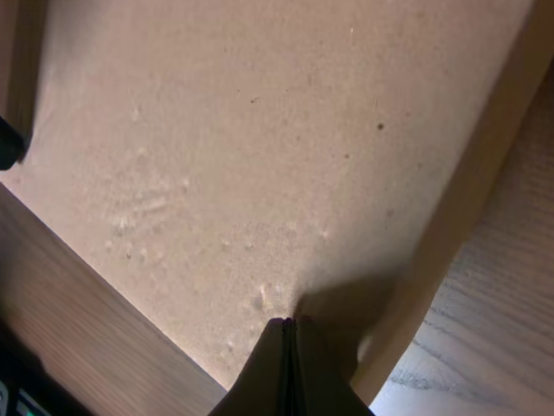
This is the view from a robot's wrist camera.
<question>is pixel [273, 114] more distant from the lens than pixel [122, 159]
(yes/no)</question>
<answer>no</answer>
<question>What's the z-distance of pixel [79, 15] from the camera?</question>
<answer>12.6 cm</answer>
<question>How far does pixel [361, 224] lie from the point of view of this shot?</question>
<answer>9.0 cm</answer>
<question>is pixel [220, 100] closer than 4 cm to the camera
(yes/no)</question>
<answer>no</answer>
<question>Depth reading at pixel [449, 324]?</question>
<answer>19.4 cm</answer>
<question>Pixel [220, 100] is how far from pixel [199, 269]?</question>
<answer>4.8 cm</answer>
